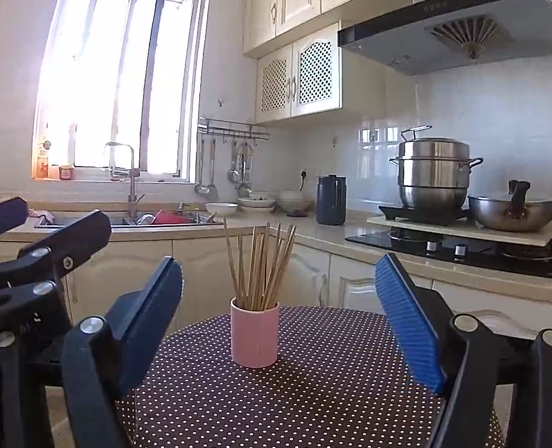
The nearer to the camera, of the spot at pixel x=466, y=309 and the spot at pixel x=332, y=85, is the spot at pixel x=466, y=309.
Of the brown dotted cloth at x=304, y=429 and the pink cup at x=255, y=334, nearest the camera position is the brown dotted cloth.
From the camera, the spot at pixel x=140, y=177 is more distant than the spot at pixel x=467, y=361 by 1635 mm.
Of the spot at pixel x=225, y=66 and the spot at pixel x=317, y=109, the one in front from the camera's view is the spot at pixel x=317, y=109.
